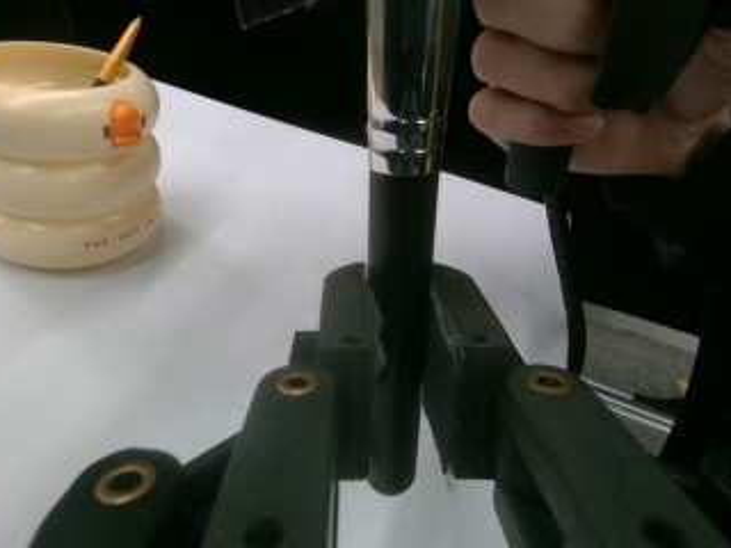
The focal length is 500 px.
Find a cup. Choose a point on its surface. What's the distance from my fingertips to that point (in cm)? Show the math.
Where the fingertips would meet: at (389, 307), depth: about 11.4 cm
Cup: at (53, 156), depth: about 23.2 cm
Ahead = object depth - fingertip depth = 23.2 - 11.4 = 11.8 cm
Right of the fingertips: about -14.8 cm
Down from the fingertips: about -6.3 cm
Total distance = sqrt(ahead^2 + right^2 + down^2) = sqrt(11.8^2 + (-14.8)^2 + (-6.3)^2) = 19.9 cm
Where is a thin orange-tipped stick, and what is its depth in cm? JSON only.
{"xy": [119, 51], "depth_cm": 26.9}
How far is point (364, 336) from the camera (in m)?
0.079
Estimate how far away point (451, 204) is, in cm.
43.3
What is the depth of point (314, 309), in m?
0.287
